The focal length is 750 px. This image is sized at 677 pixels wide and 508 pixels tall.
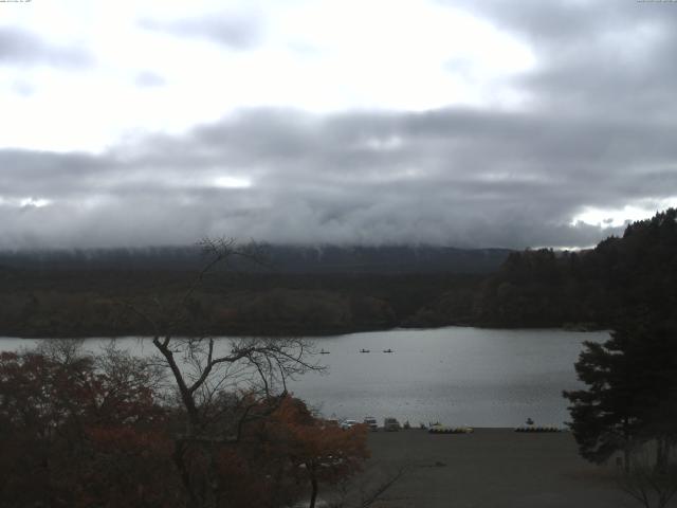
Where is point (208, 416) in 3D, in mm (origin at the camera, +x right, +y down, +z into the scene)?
(-1447, 1814, 8406)

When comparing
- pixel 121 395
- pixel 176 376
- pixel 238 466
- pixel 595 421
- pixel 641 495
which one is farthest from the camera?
pixel 595 421

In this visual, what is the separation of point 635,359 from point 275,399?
14.8 metres

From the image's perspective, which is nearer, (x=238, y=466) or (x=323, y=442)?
(x=238, y=466)

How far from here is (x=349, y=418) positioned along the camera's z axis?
3541 centimetres

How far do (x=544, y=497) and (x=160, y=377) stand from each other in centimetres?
1102

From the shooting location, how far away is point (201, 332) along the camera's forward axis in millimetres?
8367

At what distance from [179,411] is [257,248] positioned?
3902mm

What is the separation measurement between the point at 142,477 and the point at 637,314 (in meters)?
24.1

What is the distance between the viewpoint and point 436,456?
26.2 meters

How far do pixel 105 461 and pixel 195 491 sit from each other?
3.45ft

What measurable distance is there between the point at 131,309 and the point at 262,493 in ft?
15.3

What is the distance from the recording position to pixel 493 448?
27.5 metres

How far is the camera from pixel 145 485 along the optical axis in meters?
9.23

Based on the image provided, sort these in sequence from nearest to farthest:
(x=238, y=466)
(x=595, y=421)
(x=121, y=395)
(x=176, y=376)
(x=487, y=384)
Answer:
1. (x=176, y=376)
2. (x=238, y=466)
3. (x=121, y=395)
4. (x=595, y=421)
5. (x=487, y=384)

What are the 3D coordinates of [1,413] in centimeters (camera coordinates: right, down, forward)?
(-524, 248, 1171)

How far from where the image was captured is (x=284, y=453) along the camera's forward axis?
33.2ft

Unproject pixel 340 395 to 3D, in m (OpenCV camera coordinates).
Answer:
(0.09, 8.34, 44.44)

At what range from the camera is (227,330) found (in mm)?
58562

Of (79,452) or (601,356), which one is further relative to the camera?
(601,356)

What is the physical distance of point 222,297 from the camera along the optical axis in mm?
67562

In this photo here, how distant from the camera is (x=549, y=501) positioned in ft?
61.4

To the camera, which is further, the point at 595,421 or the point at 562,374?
the point at 562,374
